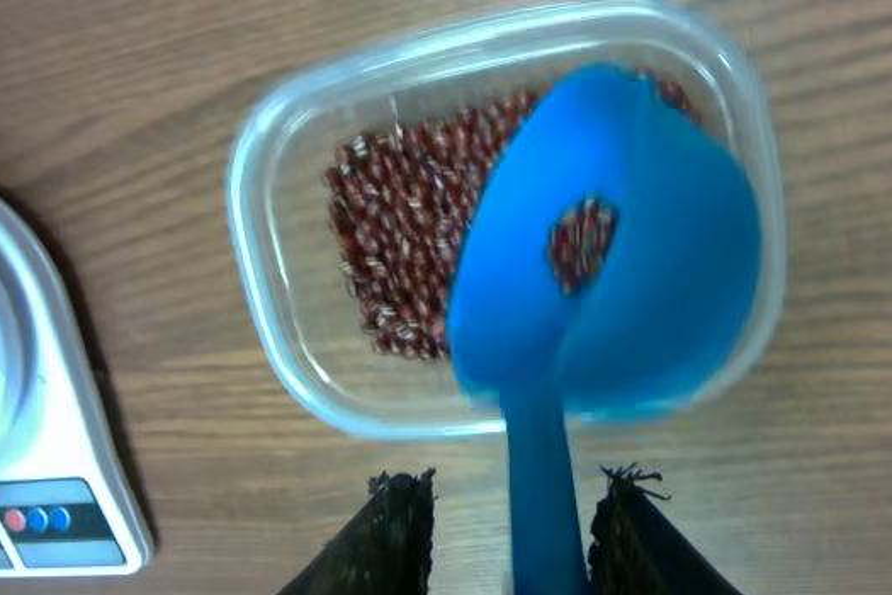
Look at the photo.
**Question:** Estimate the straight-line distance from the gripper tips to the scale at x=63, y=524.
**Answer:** around 31.0cm

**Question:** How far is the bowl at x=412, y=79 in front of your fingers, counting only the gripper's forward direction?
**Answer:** around 9.4cm

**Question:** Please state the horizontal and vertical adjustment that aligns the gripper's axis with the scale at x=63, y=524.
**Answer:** left by 23.7cm, then down by 14.9cm

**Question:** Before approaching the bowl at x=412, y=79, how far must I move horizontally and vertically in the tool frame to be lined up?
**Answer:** left by 3.1cm, then up by 6.4cm

